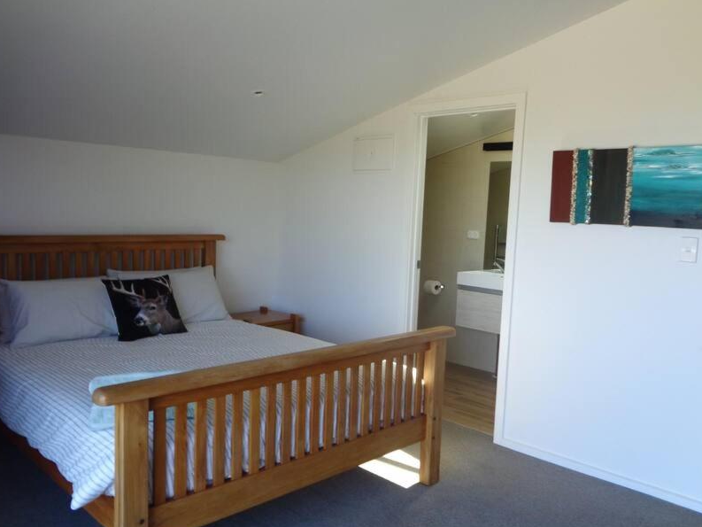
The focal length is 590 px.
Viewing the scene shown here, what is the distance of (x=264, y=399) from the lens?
229cm

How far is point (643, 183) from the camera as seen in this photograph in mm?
2817

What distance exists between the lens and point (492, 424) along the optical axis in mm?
3668

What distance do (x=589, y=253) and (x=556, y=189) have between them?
0.37 m

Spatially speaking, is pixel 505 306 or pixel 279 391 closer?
pixel 279 391

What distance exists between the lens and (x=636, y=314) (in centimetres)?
288

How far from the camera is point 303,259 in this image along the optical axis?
4.59 m

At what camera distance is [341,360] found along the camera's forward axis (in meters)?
2.43

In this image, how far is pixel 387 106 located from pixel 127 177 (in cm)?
173

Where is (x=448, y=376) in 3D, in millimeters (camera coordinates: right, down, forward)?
(770, 896, 4689)

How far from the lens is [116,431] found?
1.76 m

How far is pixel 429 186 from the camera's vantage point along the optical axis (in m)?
5.37

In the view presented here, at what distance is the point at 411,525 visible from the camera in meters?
2.47

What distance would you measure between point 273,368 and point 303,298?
2511 millimetres

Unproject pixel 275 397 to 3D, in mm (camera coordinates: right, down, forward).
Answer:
(-285, 506, 2242)

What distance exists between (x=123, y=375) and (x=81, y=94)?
1.70 m

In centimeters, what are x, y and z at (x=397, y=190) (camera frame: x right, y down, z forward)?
(31, -48, 393)

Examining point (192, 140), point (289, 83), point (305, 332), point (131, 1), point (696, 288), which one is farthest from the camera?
point (305, 332)

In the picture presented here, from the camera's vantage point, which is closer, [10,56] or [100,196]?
[10,56]

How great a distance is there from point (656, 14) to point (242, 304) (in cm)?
324

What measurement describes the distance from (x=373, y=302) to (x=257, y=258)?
3.53ft

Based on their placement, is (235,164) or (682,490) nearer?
(682,490)

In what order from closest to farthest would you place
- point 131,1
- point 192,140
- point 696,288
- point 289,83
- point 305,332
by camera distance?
1. point 131,1
2. point 696,288
3. point 289,83
4. point 192,140
5. point 305,332
